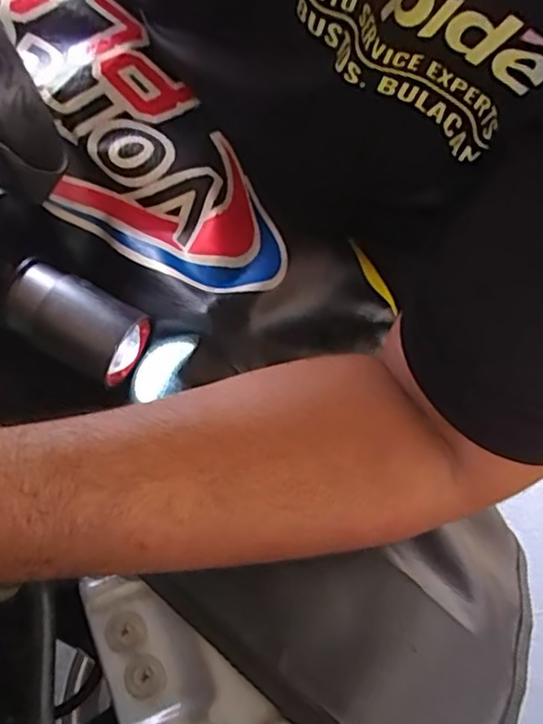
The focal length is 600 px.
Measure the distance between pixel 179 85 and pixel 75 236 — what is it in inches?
4.07

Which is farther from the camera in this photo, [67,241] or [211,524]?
[67,241]

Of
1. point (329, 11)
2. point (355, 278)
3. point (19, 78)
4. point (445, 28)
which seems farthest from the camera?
point (355, 278)

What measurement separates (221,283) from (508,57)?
0.183 metres

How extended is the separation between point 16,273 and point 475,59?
0.229 meters

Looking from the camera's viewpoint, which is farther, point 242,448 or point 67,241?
point 67,241

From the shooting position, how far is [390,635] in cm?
28.4

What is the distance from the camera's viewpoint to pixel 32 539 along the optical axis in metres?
0.205

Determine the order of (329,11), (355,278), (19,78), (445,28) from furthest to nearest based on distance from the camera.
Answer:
(355,278) → (19,78) → (329,11) → (445,28)

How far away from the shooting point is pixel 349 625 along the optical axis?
0.935 ft

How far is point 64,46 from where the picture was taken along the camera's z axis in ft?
1.106

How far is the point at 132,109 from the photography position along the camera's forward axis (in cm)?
34.2

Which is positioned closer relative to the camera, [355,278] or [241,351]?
[241,351]

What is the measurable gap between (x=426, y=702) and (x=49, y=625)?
18.8 cm

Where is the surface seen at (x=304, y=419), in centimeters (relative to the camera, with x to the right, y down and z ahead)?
(1.3, 2.4, 24.5)

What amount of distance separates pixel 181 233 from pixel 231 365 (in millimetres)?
83

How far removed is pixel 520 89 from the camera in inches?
7.39

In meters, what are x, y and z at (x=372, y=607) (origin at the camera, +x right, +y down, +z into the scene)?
(0.050, 0.122, 0.290)

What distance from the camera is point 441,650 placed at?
29.0 centimetres

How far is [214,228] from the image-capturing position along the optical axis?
339 mm

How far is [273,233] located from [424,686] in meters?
0.250

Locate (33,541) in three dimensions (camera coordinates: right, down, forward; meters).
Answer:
(-0.083, 0.063, 0.206)

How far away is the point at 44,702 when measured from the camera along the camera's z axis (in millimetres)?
279
